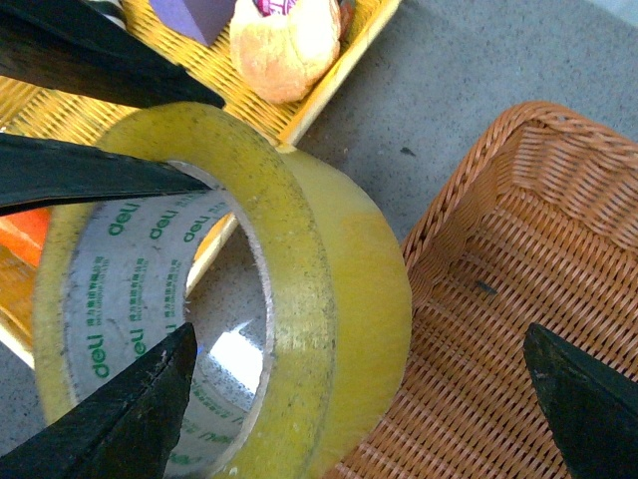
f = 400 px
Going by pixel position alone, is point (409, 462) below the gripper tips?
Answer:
yes
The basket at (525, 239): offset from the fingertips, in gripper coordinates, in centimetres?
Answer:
14.6 cm to the right, 7.5 cm down, 18.2 cm forward
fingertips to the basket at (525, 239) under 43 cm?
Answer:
yes
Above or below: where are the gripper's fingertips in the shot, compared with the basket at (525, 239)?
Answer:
below
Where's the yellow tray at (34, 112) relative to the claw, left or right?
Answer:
left
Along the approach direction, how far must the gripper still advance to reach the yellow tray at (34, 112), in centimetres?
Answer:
around 31.1 cm
